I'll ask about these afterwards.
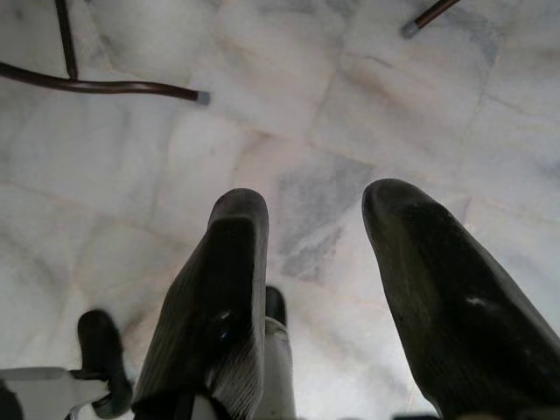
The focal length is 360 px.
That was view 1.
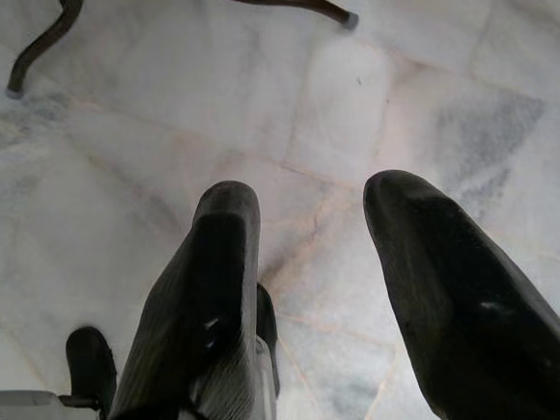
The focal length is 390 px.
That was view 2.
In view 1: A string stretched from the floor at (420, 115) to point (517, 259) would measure 0.317 metres.
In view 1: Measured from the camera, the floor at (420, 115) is 0.673 metres away.
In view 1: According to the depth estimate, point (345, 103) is 0.688 metres from the camera.
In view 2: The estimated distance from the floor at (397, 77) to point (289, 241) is 0.345 metres.
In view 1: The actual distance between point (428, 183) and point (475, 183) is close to 0.086 metres.
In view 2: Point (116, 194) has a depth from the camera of 0.673 metres.
